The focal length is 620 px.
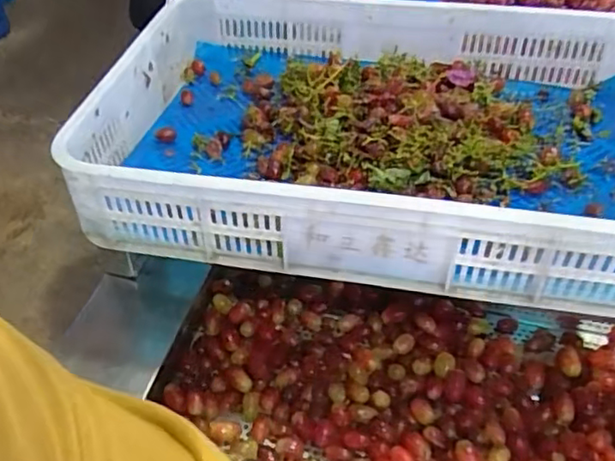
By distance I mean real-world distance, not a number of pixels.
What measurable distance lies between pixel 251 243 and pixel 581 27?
1.658ft

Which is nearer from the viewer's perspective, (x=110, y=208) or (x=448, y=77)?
(x=110, y=208)

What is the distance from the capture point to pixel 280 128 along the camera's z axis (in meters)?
0.726

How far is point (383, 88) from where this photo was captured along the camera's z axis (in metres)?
0.708

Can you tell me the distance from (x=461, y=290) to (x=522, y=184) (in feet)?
0.539

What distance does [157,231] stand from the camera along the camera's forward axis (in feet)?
1.925

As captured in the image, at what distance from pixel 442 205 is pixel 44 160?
182.8cm

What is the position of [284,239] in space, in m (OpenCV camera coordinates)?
(-0.021, 0.008, 0.563)

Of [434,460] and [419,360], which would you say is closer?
[434,460]

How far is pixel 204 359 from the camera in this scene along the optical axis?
2.268ft

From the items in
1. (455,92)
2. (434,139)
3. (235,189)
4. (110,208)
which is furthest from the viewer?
(455,92)

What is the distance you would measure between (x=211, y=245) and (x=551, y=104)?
459 mm

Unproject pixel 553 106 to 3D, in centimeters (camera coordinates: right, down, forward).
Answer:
(29.6, -15.0, 76.1)

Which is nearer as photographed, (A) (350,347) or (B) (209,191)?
(B) (209,191)

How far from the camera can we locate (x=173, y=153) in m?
0.705

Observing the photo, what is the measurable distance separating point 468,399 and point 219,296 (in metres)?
0.295

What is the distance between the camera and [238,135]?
0.720m

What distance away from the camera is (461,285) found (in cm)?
56.3

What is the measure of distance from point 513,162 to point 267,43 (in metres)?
0.359

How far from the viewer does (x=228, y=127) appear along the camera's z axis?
0.737m

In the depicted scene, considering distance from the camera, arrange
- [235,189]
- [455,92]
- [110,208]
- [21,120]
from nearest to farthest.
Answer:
[235,189] → [110,208] → [455,92] → [21,120]

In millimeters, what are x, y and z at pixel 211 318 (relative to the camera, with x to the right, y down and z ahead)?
(-110, 100, 710)

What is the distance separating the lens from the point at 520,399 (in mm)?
675
